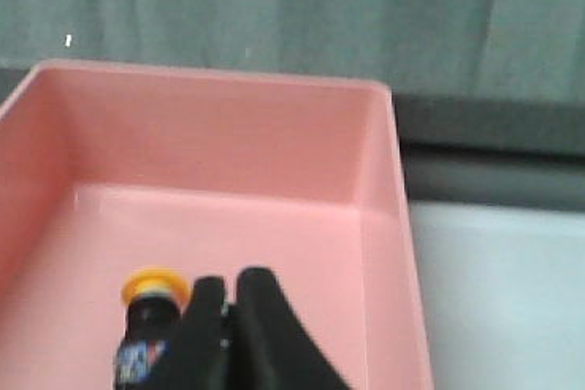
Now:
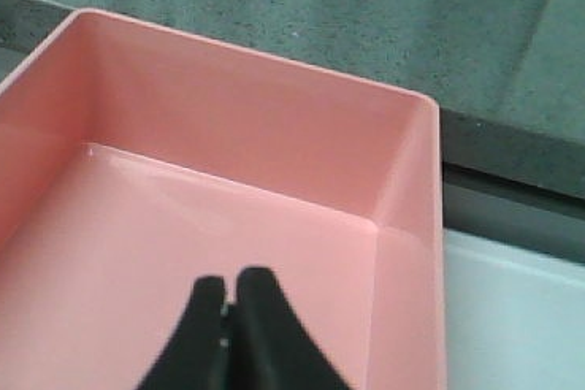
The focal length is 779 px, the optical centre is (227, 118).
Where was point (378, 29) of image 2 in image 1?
[326, 36]
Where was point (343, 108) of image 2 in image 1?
[302, 109]
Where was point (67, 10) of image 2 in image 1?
[28, 68]
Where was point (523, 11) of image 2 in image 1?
out of view
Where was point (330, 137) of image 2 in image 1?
[297, 139]
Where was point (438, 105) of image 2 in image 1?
[390, 91]
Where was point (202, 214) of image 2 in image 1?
[189, 235]
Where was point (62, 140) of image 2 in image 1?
[44, 188]
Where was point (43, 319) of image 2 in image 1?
[50, 352]
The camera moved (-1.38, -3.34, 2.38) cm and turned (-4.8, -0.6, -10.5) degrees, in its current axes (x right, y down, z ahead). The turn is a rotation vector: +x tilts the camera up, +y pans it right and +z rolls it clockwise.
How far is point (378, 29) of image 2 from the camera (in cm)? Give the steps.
In image 1: (326, 36)
Lens distortion: small
With the camera's turn undone = (326, 36) rotated by (4.8, 0.6, 10.5) degrees = (355, -10)
Disparity in y = -10 - 29 = -39 px
Pixels from centre = -10 - 118 = -128 px
Depth = (focal length × move down - pixels from centre × move ahead) / disparity = (779 × (-3.34) - (-128) × 2.38) / (-39) = (-2601.86 - (-304.64)) / (-39) = -2297.22 / (-39) = 58.9 cm
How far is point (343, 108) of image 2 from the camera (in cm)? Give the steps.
In image 1: (302, 109)
Lens distortion: small
With the camera's turn undone = (302, 109) rotated by (4.8, 0.6, 10.5) degrees = (317, 59)
Disparity in y = 59 - 108 = -49 px
Pixels from centre = 59 - 118 = -59 px
Depth = (focal length × move down - pixels from centre × move ahead) / disparity = (779 × (-3.34) - (-59) × 2.38) / (-49) = (-2601.86 - (-140.42)) / (-49) = -2461.44 / (-49) = 50.2 cm
